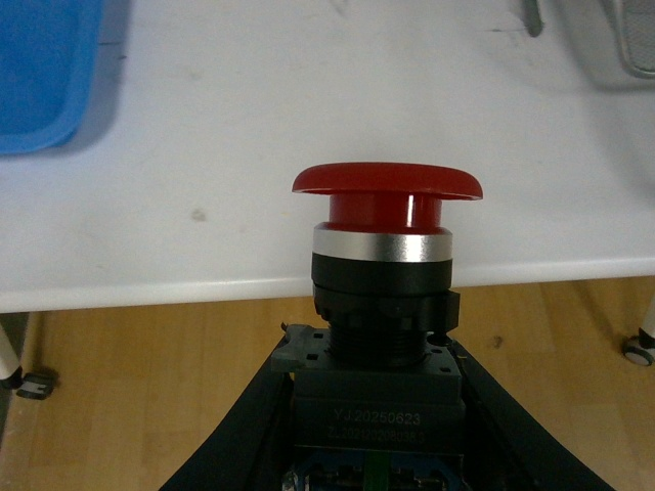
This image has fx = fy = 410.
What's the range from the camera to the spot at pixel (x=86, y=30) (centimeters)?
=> approx. 28.0 centimeters
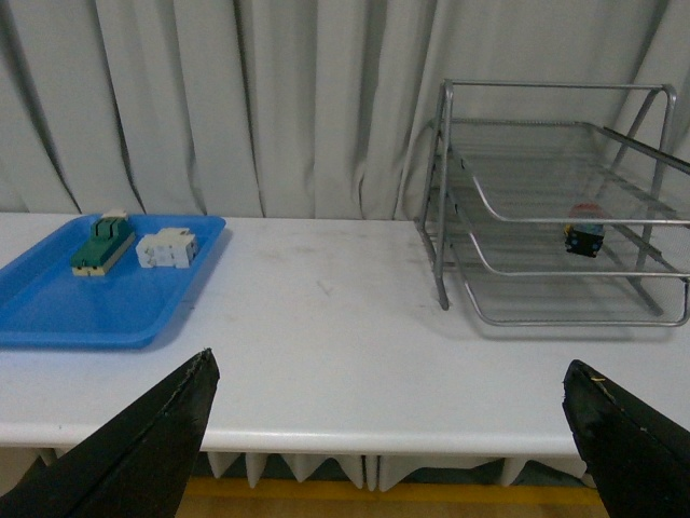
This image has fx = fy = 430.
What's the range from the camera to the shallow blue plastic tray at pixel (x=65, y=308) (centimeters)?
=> approx. 54.7 centimeters
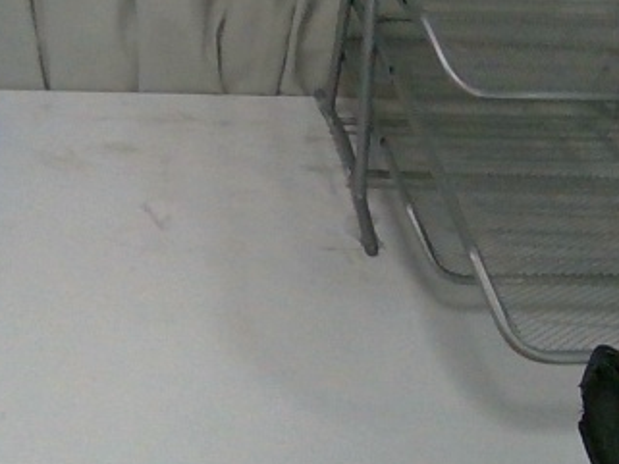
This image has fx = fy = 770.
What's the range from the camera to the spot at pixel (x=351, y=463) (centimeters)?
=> approx. 41.8 centimeters
